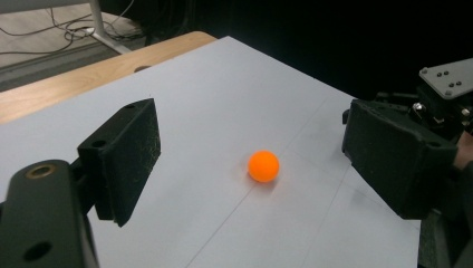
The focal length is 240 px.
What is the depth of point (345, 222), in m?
0.299
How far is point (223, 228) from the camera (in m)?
0.265
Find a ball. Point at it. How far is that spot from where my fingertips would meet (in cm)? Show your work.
Where the fingertips would meet: pixel (246, 123), depth ≈ 10.8 cm
Ball: pixel (263, 165), depth ≈ 29.6 cm
Ahead = object depth − fingertip depth = 29.6 − 10.8 = 18.8 cm
Right of the fingertips ≈ 2.9 cm
Down from the fingertips ≈ 4.3 cm
Distance = √(ahead² + right² + down²) = √(18.8² + 2.9² + 4.3²) = 19.5 cm
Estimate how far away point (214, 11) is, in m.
1.503
